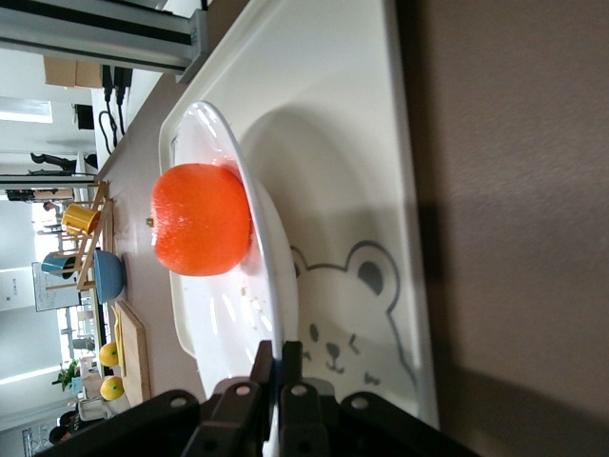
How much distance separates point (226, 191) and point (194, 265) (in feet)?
0.16

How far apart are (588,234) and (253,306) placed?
0.621ft

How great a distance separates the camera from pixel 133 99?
2.109ft

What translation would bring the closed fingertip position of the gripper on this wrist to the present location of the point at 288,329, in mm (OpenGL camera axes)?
(3, 18, 8)

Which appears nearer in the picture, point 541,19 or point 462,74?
point 541,19

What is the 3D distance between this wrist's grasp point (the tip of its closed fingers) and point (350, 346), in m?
0.04

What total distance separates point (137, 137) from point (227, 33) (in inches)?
16.54

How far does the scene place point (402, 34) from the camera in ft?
0.48

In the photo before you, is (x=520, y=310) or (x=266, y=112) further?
(x=266, y=112)

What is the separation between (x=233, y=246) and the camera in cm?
22.4

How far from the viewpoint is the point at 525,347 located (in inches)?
4.50

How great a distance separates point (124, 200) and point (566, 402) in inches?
33.57

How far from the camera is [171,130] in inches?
17.04

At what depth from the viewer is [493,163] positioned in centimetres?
11.9

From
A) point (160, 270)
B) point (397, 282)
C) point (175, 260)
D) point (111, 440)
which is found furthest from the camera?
point (160, 270)

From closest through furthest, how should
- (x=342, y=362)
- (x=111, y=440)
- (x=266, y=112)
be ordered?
1. (x=111, y=440)
2. (x=342, y=362)
3. (x=266, y=112)

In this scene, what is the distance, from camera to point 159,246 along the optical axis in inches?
8.58

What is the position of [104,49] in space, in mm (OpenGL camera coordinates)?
(-166, 147, -298)

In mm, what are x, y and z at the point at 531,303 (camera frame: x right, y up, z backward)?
(69, -22, -112)

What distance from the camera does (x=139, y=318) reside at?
0.76 metres

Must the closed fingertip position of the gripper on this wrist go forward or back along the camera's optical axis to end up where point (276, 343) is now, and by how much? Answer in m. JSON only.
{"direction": "back", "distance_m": 0.022}

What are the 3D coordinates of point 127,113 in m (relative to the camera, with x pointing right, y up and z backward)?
(-0.349, 0.226, -0.710)

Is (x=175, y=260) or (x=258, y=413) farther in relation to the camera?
(x=175, y=260)

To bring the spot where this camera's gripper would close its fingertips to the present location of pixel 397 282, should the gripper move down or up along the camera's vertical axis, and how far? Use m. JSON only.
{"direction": "up", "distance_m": 0.038}

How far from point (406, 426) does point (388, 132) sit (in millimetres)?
109

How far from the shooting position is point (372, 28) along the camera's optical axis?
158 mm

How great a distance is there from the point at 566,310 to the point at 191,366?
43.4cm
